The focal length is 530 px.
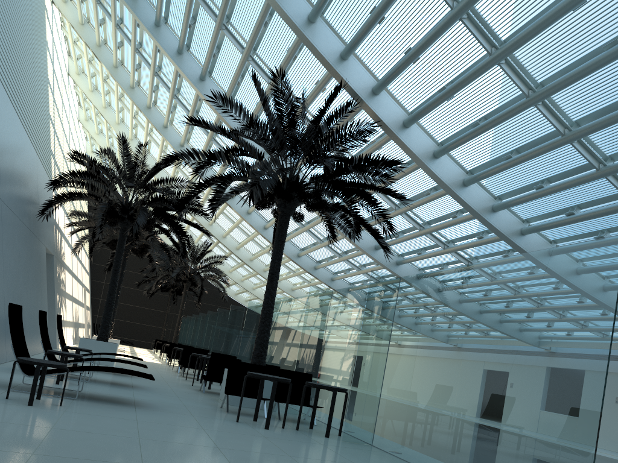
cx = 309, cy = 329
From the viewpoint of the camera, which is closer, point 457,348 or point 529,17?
point 457,348

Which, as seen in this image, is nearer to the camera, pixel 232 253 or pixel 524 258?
pixel 524 258

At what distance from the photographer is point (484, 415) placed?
577 cm

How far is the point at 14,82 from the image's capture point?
12369mm

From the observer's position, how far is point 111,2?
16800 millimetres

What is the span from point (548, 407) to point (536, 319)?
0.92 m

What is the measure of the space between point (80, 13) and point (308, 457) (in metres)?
21.1

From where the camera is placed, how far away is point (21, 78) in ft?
43.4

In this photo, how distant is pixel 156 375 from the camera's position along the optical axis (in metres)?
14.3

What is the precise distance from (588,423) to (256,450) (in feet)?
11.0

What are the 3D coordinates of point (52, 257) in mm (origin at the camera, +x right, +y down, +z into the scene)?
(-8927, -2518, 18334)

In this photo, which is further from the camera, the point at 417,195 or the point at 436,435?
the point at 417,195

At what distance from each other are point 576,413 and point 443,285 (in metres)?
2.79

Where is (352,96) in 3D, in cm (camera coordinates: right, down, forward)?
(94, -499, 1127)

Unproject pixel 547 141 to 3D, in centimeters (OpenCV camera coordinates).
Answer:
(436, -343, 963)

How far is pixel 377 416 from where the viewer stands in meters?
8.07

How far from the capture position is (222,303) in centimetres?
4112

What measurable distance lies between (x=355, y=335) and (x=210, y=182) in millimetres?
4855

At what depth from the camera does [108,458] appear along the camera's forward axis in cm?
433

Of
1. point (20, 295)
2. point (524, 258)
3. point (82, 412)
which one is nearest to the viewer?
point (524, 258)

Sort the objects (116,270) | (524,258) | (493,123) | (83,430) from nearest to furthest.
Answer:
(83,430) < (524,258) < (493,123) < (116,270)

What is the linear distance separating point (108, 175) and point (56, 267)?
17.7ft

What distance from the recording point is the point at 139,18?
50.7 ft
